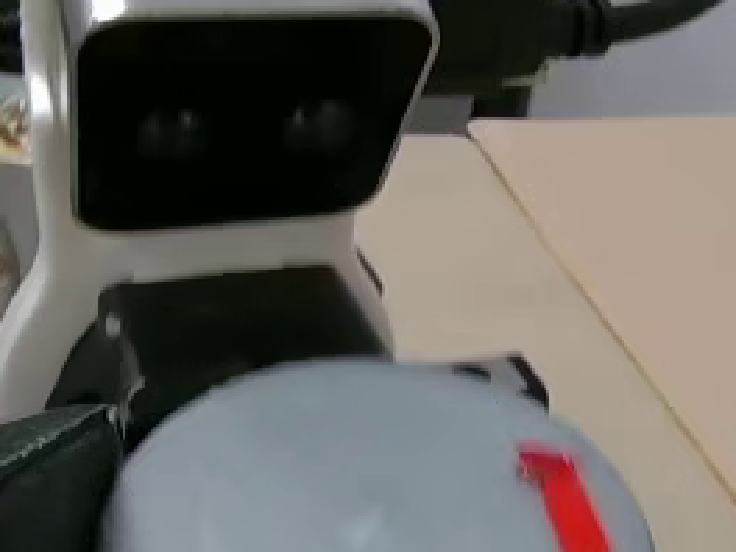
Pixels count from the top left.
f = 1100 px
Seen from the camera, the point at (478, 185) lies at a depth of 24.8 in.
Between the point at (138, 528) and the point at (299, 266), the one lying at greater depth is the point at (299, 266).
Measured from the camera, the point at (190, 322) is 5.6 in away.
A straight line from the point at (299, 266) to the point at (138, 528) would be 2.9 in long.
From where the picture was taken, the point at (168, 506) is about 3.5 in away.
